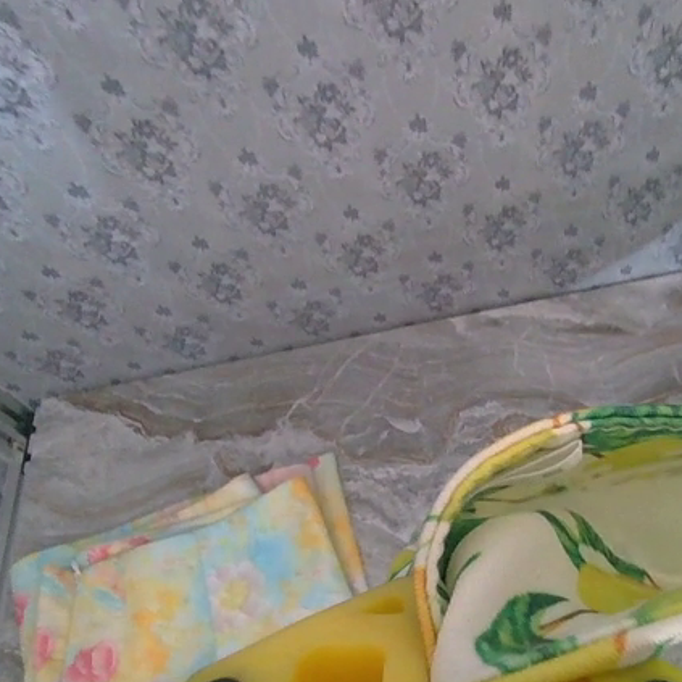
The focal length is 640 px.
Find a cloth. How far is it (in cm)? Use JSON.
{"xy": [128, 610], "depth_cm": 44.8}
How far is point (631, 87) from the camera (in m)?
0.424
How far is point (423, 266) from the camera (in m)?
0.537
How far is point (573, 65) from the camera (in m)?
0.403
